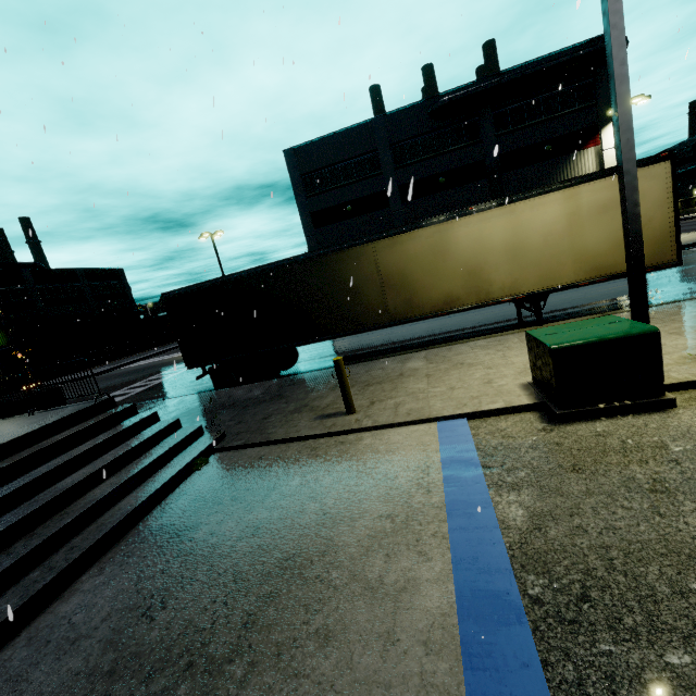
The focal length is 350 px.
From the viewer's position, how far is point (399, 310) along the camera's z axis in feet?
35.2

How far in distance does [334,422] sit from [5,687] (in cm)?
497

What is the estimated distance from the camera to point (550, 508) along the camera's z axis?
3.61 m

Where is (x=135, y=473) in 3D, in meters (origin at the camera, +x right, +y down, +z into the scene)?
(-3.60, 2.12, 5.89)

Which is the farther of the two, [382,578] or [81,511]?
[81,511]

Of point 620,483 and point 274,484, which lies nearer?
point 620,483

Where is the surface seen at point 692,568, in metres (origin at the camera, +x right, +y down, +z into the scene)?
(2.66, 1.70, 2.69)

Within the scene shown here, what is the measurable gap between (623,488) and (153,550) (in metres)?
5.55

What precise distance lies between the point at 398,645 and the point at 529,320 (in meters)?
12.1

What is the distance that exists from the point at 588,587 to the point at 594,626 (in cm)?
32

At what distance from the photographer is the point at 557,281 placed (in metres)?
9.69

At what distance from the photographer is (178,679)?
2.77 meters

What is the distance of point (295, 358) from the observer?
14.2 meters

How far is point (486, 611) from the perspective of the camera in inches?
106

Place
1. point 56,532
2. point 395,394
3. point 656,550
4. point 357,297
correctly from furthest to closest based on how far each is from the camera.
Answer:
point 357,297, point 395,394, point 56,532, point 656,550

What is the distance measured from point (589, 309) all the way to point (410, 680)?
42.3 feet

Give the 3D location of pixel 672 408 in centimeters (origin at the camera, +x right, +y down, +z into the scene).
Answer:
(450, 84, 482)

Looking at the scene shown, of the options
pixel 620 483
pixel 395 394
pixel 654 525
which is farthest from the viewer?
pixel 395 394

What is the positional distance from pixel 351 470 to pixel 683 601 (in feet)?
11.8

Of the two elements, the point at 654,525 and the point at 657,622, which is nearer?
the point at 657,622

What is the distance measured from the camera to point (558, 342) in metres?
5.14

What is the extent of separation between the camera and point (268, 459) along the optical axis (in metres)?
6.26

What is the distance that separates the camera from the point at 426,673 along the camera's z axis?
2.39 m
